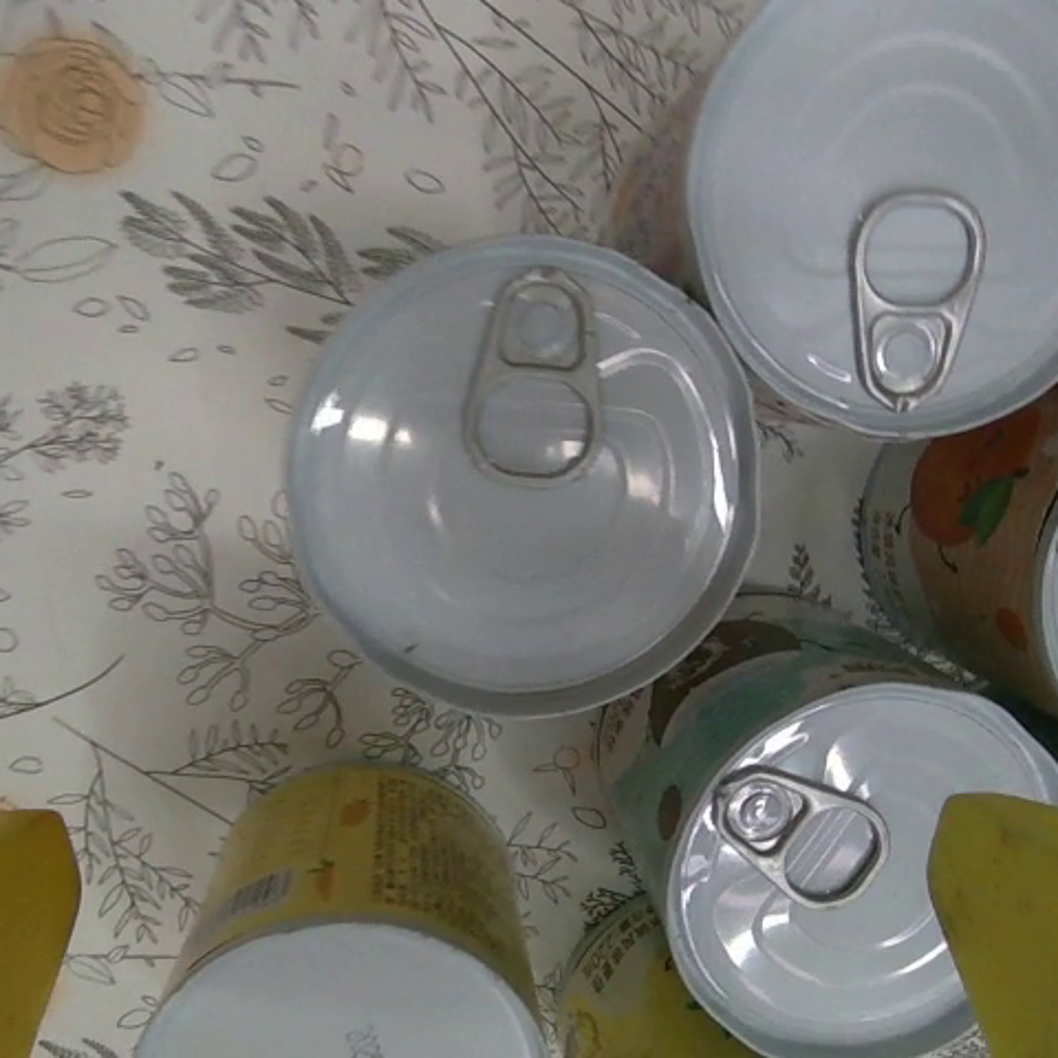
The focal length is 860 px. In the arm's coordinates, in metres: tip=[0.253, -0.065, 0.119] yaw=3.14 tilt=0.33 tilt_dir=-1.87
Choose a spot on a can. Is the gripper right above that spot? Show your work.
Can: pixel (358, 931)
Where the gripper would land: (472, 707)
Offset right in the image ≈ -0.020 m
Offset up in the image ≈ -0.040 m
Image right, in the arm's axes = (cos(yaw), sin(yaw)) = (cos(3.14), sin(3.14)) = (-1.000, 0.002)
Image up, in the arm's axes = (-sin(yaw), cos(yaw)) = (-0.002, -1.000)
Move = offset right × image right + offset up × image up = -0.020 × (-1.000, 0.002) + (-0.040) × (-0.002, -1.000) = (0.020, 0.040) m
New position = tip + move = (0.253, -0.065) + (0.020, 0.040) = (0.273, -0.025) m
Distance to move = √(0.020² + 0.040²) = 0.045 m
Lined up (within 0.02 m)? 0.045 ≥ 0.02, so no
